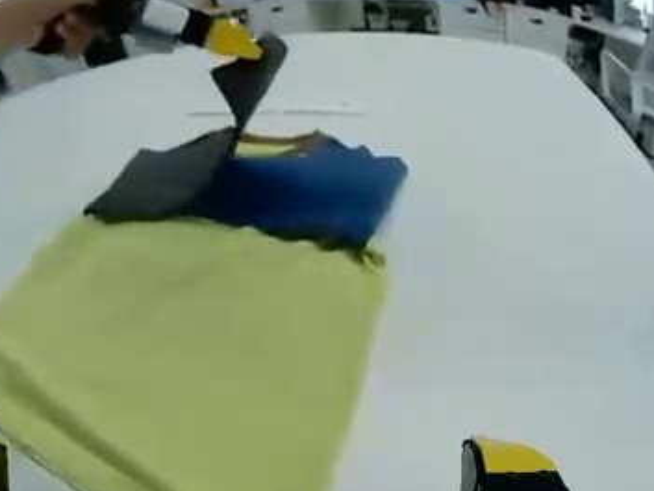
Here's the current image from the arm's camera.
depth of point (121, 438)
19.3 centimetres.
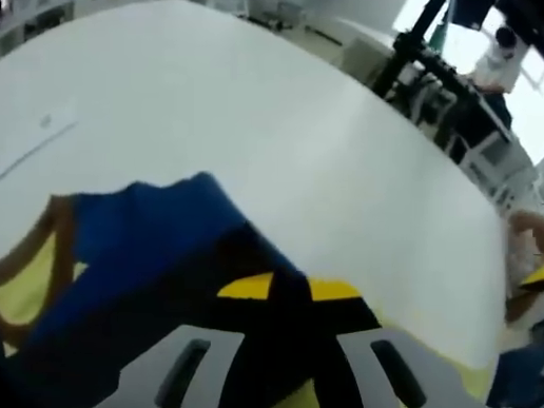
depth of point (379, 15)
250.9 centimetres.
